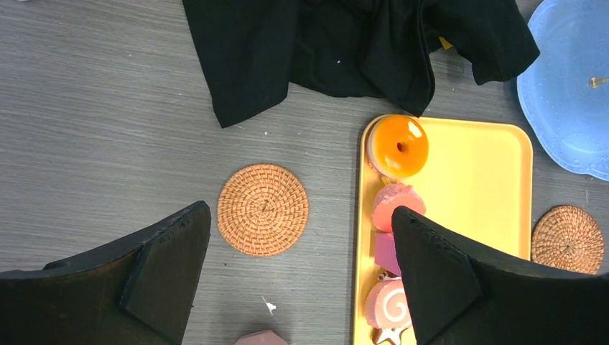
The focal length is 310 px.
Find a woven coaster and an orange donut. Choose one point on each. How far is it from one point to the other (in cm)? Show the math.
Woven coaster: at (263, 209), depth ≈ 33.1 cm
Orange donut: at (398, 146), depth ≈ 33.7 cm
Gap across the image ≈ 16.2 cm
Depth gap = 33.7 − 33.1 = 0.6 cm
Distance = √(gap across the image² + depth gap²) = √(16.2² + 0.6²) = 16.2 cm
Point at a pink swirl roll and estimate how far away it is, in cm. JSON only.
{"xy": [386, 305], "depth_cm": 31.5}
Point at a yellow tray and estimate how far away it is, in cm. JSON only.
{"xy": [474, 187], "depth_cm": 37.5}
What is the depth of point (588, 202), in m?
0.406
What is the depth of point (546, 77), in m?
0.393
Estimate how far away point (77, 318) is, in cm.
6.3
